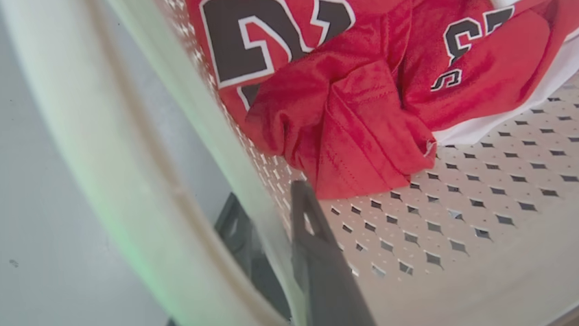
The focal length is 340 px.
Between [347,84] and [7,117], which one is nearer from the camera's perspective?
[347,84]

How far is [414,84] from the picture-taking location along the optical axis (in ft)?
0.733

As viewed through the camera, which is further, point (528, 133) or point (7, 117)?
point (7, 117)

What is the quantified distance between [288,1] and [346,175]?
0.112 meters

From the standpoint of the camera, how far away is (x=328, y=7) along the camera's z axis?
0.195 meters

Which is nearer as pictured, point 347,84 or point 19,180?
point 347,84

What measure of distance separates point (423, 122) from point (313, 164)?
8.1 centimetres

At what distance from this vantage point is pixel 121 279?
0.483 m

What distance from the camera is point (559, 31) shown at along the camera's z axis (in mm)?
224

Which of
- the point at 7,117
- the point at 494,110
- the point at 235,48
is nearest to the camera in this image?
the point at 235,48

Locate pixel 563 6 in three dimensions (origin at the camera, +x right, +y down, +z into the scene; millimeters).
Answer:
(183, -105, 222)

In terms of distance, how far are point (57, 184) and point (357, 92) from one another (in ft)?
1.386

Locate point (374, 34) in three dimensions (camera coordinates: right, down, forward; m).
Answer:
(0.053, -0.080, 0.212)

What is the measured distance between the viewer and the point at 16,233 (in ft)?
1.449

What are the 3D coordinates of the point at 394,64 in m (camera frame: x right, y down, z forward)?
(0.068, -0.064, 0.220)

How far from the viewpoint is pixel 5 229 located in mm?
438

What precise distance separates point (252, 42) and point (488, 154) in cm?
17.6

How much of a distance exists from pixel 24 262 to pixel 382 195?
19.83 inches

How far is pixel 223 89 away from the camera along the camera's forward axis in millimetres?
186

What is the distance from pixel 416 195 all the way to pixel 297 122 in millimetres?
95

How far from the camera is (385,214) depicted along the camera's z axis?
0.220 m

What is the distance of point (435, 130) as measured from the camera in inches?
9.32

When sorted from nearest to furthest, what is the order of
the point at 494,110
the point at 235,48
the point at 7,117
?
the point at 235,48 < the point at 494,110 < the point at 7,117
